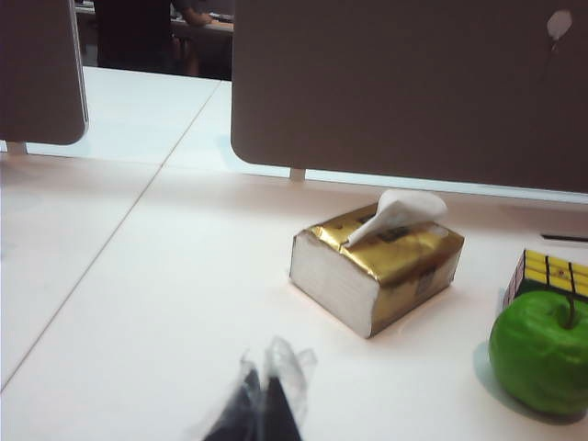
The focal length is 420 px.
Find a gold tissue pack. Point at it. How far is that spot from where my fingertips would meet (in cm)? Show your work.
Where the fingertips would meet: pixel (260, 388), depth ≈ 9.5 cm
Gold tissue pack: pixel (370, 282), depth ≈ 32.2 cm
Forward = object depth − fingertip depth = 32.2 − 9.5 = 22.7 cm
Right of the fingertips ≈ 6.2 cm
Down from the fingertips ≈ 0.9 cm
Distance = √(forward² + right² + down²) = √(22.7² + 6.2² + 0.9²) = 23.5 cm
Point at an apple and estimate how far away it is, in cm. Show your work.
Position in the image: (537, 348)
Opposite edges: (538, 291), (538, 411)
Size in pixels = 411 − 291 = 120 px
True size ≈ 8.1 cm
Distance from the camera = focal length × true size ÷ size in pixels = 420 × 8.1 ÷ 120 = 28.4 cm
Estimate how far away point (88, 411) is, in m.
0.258
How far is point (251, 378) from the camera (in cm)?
29.4
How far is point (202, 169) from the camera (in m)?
0.630
